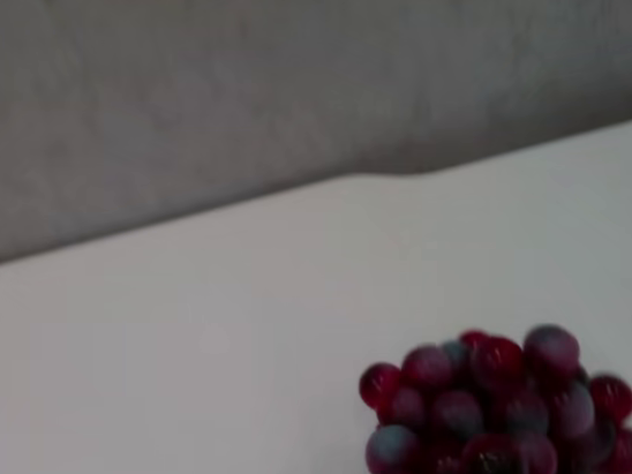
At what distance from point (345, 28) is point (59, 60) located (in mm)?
170

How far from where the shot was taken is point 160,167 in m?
0.462

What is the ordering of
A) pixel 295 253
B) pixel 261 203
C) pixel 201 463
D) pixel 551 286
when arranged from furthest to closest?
1. pixel 261 203
2. pixel 295 253
3. pixel 551 286
4. pixel 201 463

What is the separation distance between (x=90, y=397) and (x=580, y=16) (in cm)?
36.7

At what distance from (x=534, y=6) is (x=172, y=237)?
0.886ft

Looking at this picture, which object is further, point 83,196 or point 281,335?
point 83,196

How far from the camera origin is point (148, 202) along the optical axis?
473 mm

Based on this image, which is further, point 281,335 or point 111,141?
point 111,141

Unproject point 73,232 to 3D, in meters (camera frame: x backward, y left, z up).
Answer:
(-0.475, 0.163, 0.003)

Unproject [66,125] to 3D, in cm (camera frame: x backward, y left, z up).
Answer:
(-43.6, 15.4, 6.9)

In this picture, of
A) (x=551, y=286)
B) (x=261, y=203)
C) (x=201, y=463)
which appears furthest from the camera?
(x=261, y=203)

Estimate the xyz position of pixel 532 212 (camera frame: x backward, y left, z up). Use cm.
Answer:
(-40.4, -12.4, 1.4)

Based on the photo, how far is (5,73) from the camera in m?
0.413

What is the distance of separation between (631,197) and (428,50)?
0.495 feet

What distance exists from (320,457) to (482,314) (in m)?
0.109

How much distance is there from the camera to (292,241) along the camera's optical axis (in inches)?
16.73

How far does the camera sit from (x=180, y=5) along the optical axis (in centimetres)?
40.6

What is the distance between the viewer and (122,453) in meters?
0.320

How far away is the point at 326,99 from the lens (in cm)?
45.4

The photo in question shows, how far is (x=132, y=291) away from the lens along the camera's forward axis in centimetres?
41.7

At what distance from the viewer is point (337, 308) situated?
0.370 metres

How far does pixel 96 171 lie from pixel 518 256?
0.268 m

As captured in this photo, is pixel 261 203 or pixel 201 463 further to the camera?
pixel 261 203
